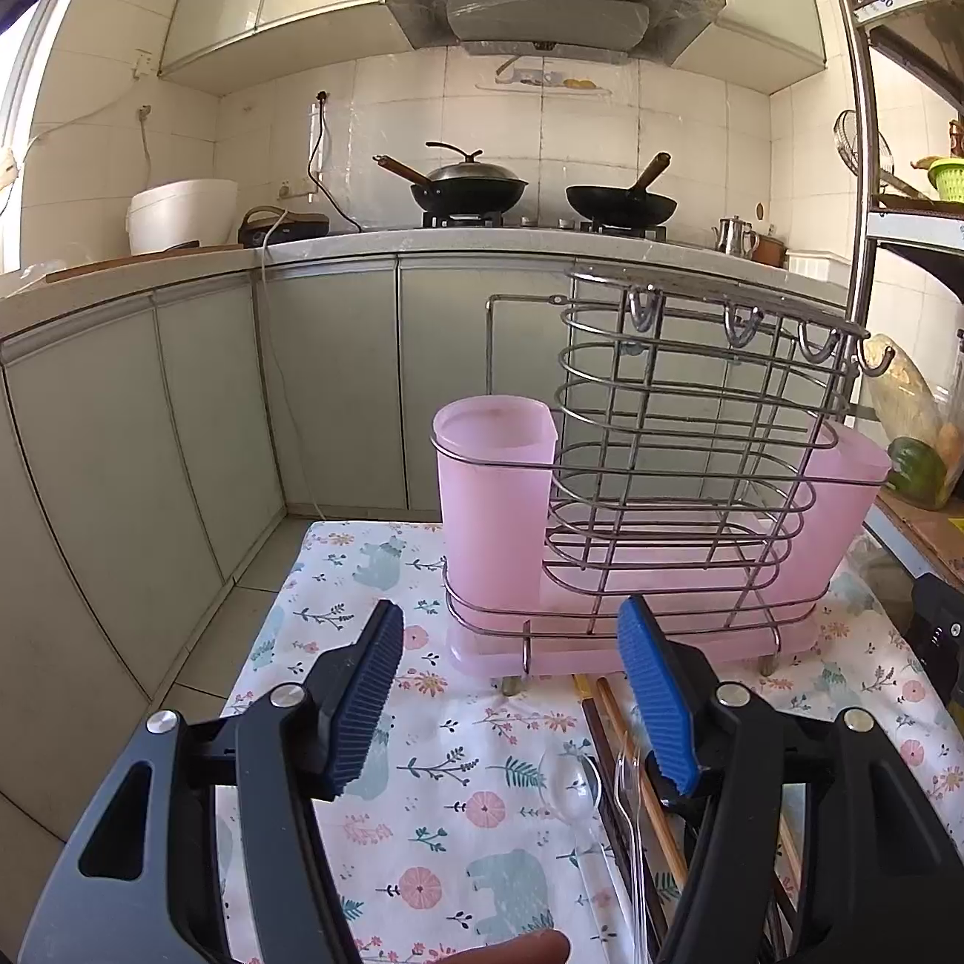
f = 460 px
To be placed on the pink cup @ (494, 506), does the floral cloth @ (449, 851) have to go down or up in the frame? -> up
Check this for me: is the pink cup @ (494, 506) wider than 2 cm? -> yes
